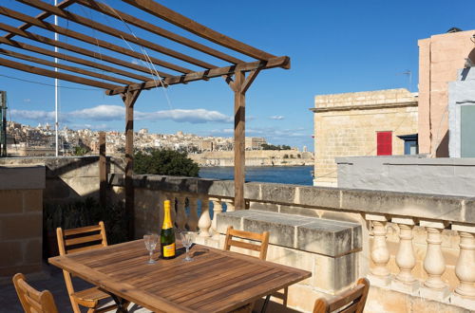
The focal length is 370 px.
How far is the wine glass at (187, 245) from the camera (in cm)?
247.1
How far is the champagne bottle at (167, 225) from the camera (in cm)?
244.3
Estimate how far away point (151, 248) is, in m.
2.38
